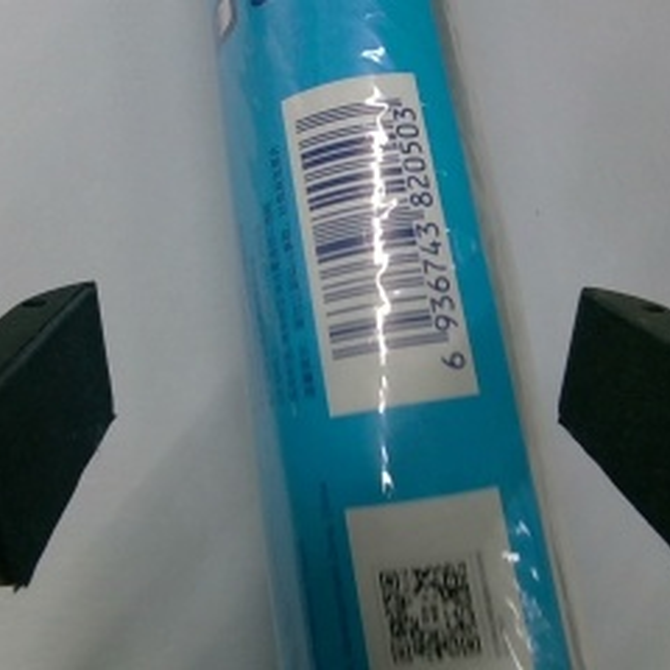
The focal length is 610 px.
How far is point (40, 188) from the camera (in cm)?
17.2
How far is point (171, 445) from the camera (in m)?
0.158
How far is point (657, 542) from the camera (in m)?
0.157
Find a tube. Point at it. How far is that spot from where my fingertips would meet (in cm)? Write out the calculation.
Where the fingertips would meet: pixel (347, 375), depth ≈ 11.4 cm
Tube: pixel (372, 336), depth ≈ 10.5 cm
Ahead = object depth - fingertip depth = 10.5 - 11.4 = -0.9 cm
Right of the fingertips ≈ 0.4 cm
Down from the fingertips ≈ -0.7 cm
Straight-line distance = sqrt(ahead^2 + right^2 + down^2) = sqrt((-0.9)^2 + 0.4^2 + (-0.7)^2) = 1.2 cm
